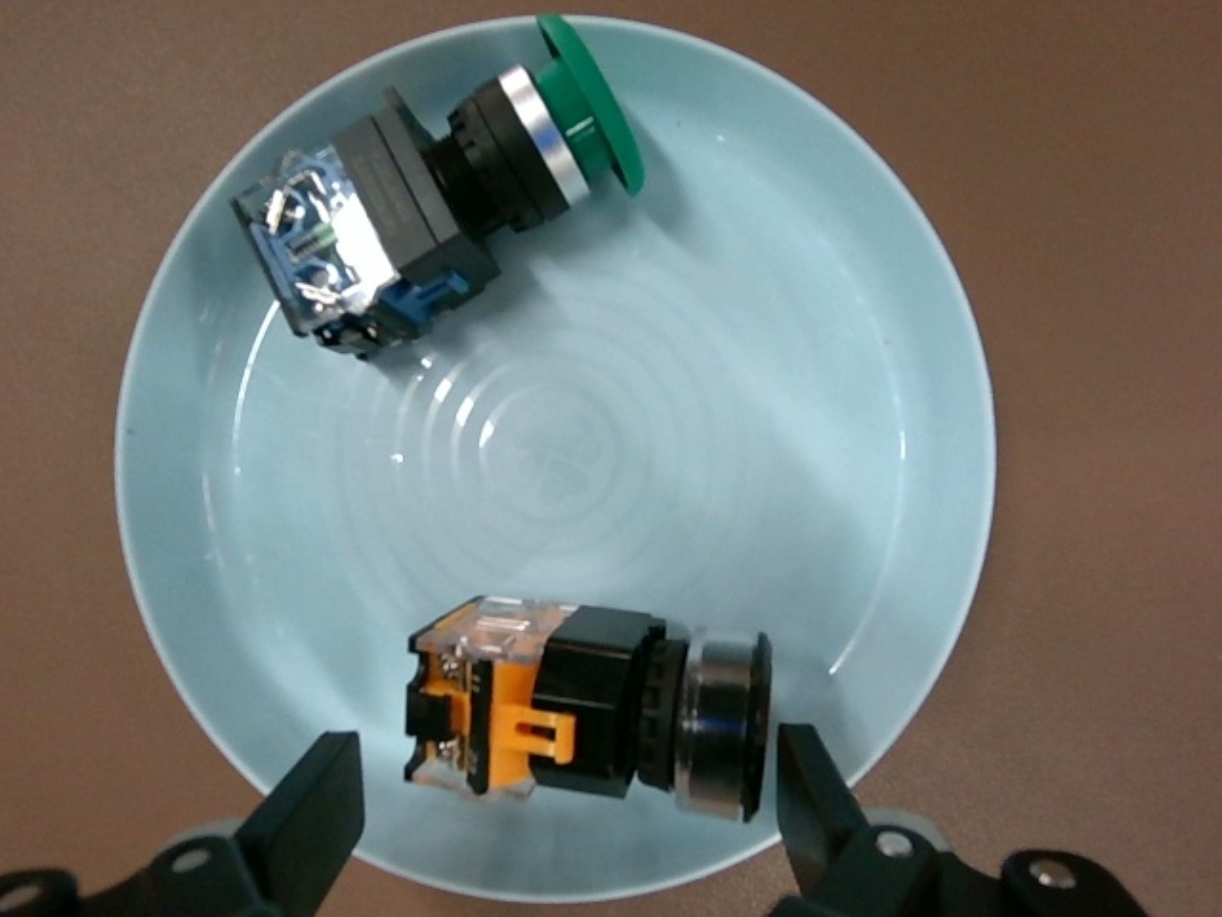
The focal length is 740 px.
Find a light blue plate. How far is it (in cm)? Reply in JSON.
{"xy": [711, 411], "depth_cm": 16.5}
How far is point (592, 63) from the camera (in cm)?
13.8
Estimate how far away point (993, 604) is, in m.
0.159
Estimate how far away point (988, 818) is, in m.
0.157
